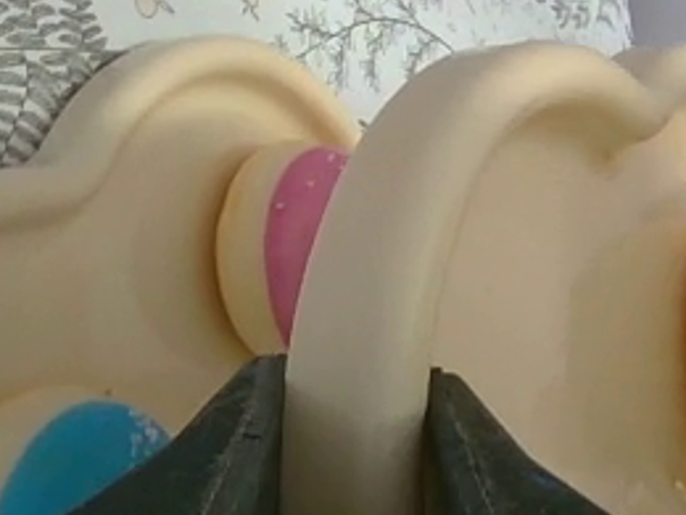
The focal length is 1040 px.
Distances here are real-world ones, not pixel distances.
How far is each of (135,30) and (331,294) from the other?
179 millimetres

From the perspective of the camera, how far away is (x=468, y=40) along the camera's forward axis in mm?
480

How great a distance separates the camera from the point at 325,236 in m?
0.138

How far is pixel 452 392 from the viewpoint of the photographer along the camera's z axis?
12.7cm

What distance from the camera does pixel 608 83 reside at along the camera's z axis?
182 mm

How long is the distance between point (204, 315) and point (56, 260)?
2.12 inches

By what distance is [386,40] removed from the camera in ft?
1.354

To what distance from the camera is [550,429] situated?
19.1 centimetres

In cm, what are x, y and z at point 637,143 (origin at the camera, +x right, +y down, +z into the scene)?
(6.1, -2.3, 21.2)

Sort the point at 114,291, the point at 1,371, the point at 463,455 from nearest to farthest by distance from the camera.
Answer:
the point at 463,455 → the point at 1,371 → the point at 114,291

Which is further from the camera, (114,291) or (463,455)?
(114,291)

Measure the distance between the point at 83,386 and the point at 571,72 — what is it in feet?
0.464

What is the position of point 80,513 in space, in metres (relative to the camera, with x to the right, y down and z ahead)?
(-0.023, 0.022, 0.090)

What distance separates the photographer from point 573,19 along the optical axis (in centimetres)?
61.7

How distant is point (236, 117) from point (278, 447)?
0.194 meters

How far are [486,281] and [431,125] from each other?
41 mm

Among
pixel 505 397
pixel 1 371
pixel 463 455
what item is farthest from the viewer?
pixel 1 371

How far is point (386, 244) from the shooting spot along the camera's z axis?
0.133 metres

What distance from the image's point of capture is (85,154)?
255 millimetres

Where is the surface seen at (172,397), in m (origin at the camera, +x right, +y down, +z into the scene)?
(-0.045, 0.037, 0.275)

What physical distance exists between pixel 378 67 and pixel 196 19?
0.109 metres
